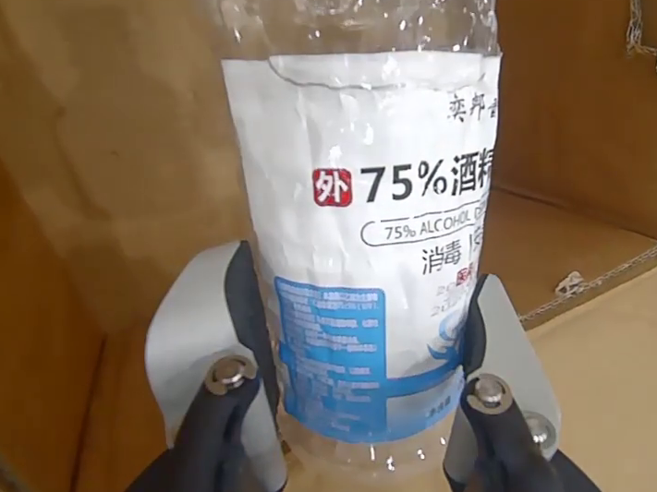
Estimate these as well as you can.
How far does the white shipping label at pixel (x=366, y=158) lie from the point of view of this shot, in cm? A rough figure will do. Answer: The white shipping label at pixel (x=366, y=158) sits 8 cm from the camera.
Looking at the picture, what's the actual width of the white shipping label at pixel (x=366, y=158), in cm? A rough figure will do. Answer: From the image, the width of the white shipping label at pixel (x=366, y=158) is estimated at 5 cm.
